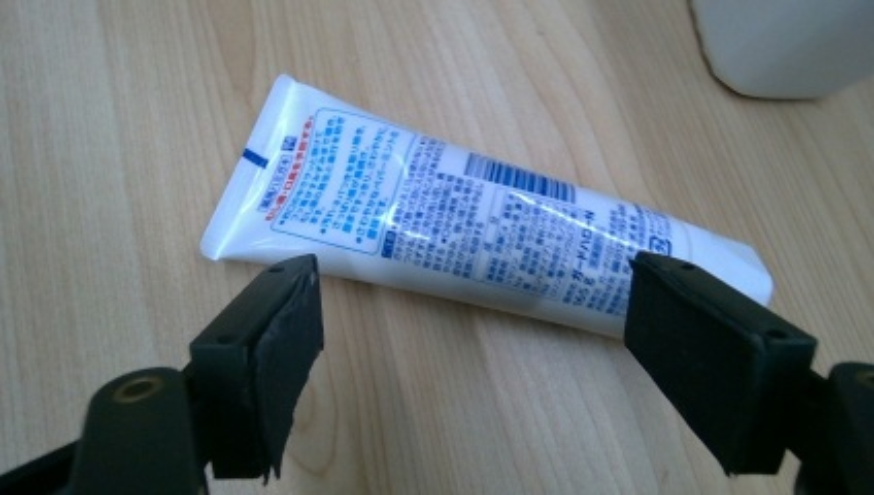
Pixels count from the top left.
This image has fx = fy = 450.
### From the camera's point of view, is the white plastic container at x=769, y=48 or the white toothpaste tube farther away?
The farther one is the white plastic container.

